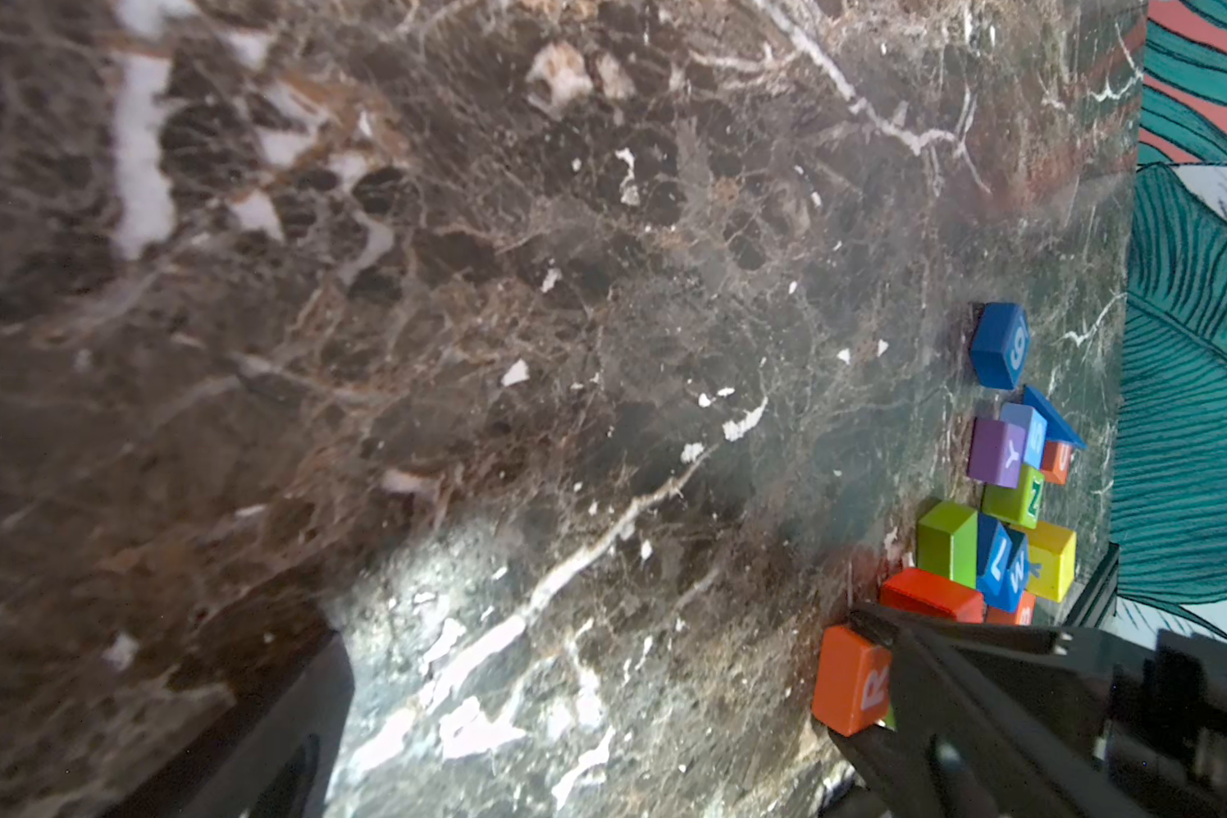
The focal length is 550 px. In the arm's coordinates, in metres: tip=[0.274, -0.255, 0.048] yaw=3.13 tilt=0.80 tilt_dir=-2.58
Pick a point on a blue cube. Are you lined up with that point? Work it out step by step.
Blue cube: pixel (1021, 415)
Where the gripper would land, going straight down: (521, 586)
Gap right in the image ≈ 0.300 m
Gap up in the image ≈ -0.001 m
Image right, in the arm's axes = (cos(yaw), sin(yaw)) = (cos(3.13), sin(3.13)) = (-1.000, 0.012)
Image up, in the arm's axes = (-sin(yaw), cos(yaw)) = (-0.012, -1.000)
Move = gap right · image right + gap up · image up = 0.300 · (-1.000, 0.012) + (-0.001) · (-0.012, -1.000) = (-0.300, 0.005) m
New position = tip + move = (0.274, -0.255) + (-0.300, 0.005) = (-0.026, -0.250) m
Distance to move = √((-0.300)² + 0.005²) = 0.300 m
Lined up (within 0.02 m)? 0.300 ≥ 0.02, so no
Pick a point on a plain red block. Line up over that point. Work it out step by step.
Plain red block: pixel (923, 593)
Where the gripper would land, going straight down: (521, 586)
Gap right in the image ≈ 0.173 m
Gap up in the image ≈ -0.052 m
Image right, in the arm's axes = (cos(yaw), sin(yaw)) = (cos(3.13), sin(3.13)) = (-1.000, 0.012)
Image up, in the arm's axes = (-sin(yaw), cos(yaw)) = (-0.012, -1.000)
Move = gap right · image right + gap up · image up = 0.173 · (-1.000, 0.012) + (-0.052) · (-0.012, -1.000) = (-0.172, 0.054) m
New position = tip + move = (0.274, -0.255) + (-0.172, 0.054) = (0.102, -0.201) m
Distance to move = √((-0.172)² + 0.054²) = 0.180 m
Lined up already (within 0.02 m)? 0.180 ≥ 0.02, so no
